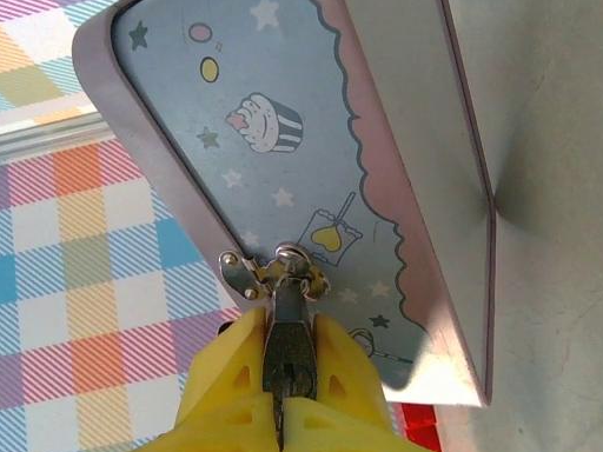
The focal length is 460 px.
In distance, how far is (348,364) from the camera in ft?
0.381

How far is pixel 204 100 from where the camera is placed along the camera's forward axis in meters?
0.117

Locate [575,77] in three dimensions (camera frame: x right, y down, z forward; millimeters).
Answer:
(97, -53, 172)

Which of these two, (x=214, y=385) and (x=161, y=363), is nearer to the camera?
(x=214, y=385)

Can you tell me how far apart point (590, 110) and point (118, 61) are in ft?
0.511

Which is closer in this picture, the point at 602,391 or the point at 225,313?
the point at 602,391

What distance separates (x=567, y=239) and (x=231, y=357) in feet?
0.508

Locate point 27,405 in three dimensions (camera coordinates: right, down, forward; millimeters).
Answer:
(-451, 296, 720)

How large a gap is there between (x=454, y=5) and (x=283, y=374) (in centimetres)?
22.7

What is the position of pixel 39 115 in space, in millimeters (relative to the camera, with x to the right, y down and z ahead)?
(-464, -195, 796)

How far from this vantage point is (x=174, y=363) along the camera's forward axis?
72.9 centimetres

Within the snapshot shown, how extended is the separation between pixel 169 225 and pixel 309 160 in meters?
0.711

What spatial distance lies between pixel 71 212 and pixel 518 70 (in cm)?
78.2

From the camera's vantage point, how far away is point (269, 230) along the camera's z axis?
0.140m

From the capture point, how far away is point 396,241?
128mm

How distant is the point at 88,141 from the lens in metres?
0.836

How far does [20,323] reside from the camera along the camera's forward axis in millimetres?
756

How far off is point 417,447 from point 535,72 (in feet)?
0.579

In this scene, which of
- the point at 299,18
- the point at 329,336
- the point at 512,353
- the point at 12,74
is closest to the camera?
the point at 299,18

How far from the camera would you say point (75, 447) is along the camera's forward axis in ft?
2.295

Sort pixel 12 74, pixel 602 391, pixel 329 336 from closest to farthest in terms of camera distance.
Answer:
pixel 329 336, pixel 602 391, pixel 12 74

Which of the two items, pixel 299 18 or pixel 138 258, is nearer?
pixel 299 18

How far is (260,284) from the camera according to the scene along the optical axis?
0.150m
